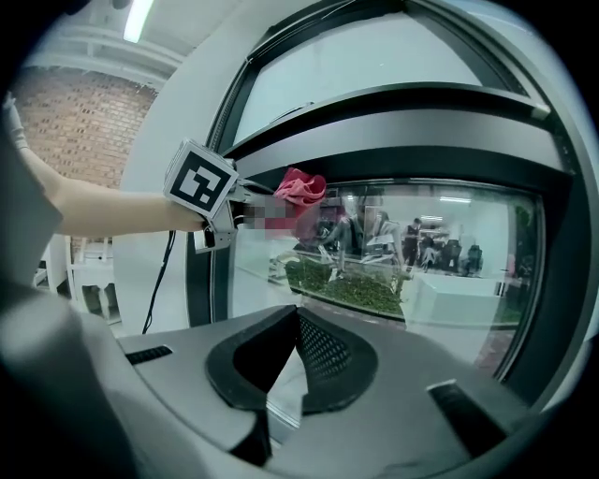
> Verify: the point at (366, 139) has smaller depth from the camera than the point at (198, 141).
yep
> What's the distance to the point at (208, 294) from the camera position? [inches]
20.2 in
> When you look at this picture and think about how far things are from the camera, which would you say is nearer, the point at (195, 177) or the point at (207, 305)?
the point at (195, 177)
> So how far is the point at (195, 177) from the point at (306, 199)? [inches]
5.9 in
> Which object lies further away from the lens, the point at (306, 199) or the point at (205, 153)?
the point at (306, 199)
